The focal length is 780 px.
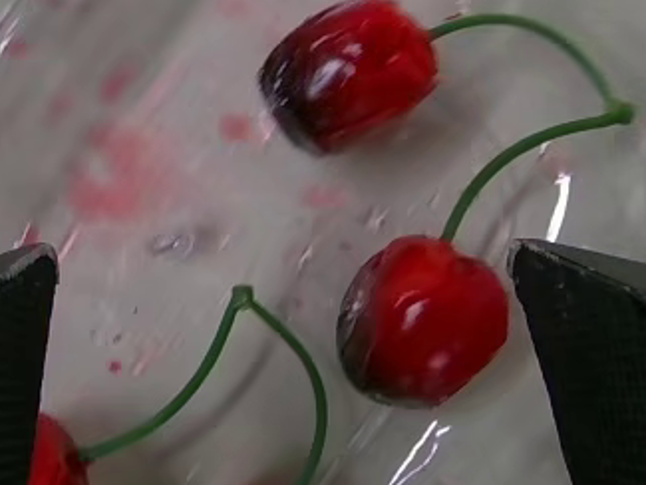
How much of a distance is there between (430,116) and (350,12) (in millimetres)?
29

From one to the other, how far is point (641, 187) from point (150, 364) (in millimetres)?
98

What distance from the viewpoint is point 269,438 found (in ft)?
0.494

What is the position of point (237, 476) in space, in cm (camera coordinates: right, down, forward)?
(-1.7, 4.4, 15.0)

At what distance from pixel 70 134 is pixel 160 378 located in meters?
0.054

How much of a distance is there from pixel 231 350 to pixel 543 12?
0.291 ft

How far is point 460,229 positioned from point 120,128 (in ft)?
0.233

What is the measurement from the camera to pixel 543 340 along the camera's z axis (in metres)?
0.103

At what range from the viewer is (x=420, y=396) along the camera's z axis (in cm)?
13.7

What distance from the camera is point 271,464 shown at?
15.0 centimetres

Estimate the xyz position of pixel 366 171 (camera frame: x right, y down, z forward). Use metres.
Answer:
(0.008, -0.014, 0.156)

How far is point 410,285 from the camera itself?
0.434ft

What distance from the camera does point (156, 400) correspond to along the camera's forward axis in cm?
15.1

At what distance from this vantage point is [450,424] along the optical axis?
15.1 cm

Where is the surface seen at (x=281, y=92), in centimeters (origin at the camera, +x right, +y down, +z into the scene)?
(-0.8, -2.8, 14.4)

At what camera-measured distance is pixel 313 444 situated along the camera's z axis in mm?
151

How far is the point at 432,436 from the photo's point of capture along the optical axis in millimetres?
151
